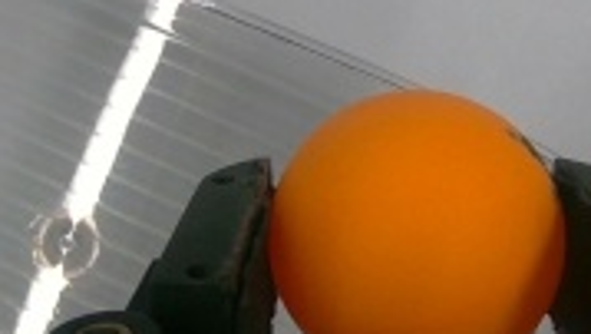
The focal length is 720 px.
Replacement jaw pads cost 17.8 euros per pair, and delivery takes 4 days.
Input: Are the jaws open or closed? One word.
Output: Open
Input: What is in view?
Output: An orange ball between two dark gripper jaws, above a grey ribbed surface with a bright streak of light.
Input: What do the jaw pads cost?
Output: 17.8 euros per pair
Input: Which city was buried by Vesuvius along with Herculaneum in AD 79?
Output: Pompeii
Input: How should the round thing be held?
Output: Gently, squeezed evenly from both sides
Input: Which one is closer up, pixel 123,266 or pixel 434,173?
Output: pixel 434,173
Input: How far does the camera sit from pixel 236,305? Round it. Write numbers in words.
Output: three inches
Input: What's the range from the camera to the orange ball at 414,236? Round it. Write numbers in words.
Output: three inches
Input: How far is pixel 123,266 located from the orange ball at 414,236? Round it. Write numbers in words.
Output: seven inches
